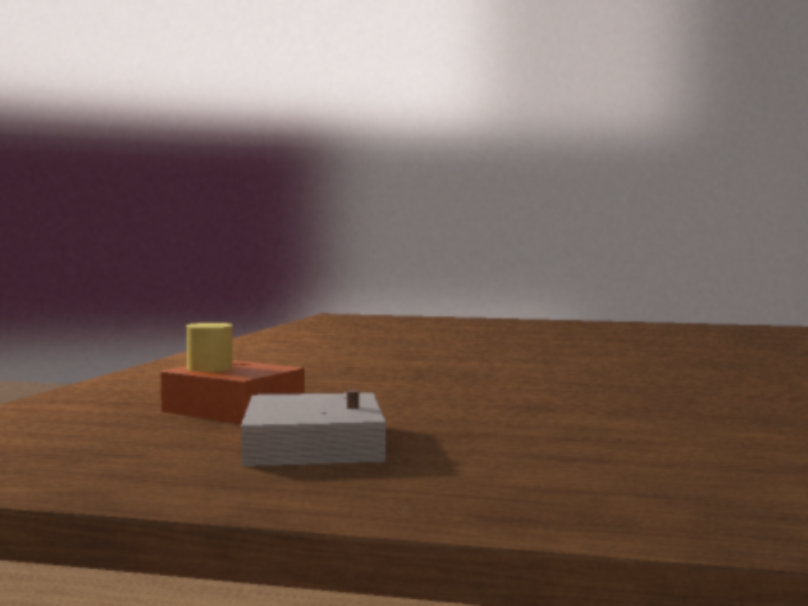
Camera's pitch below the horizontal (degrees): 4
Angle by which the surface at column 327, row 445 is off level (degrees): 90
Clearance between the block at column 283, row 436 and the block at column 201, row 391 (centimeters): 1.7
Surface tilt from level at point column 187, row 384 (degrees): 89
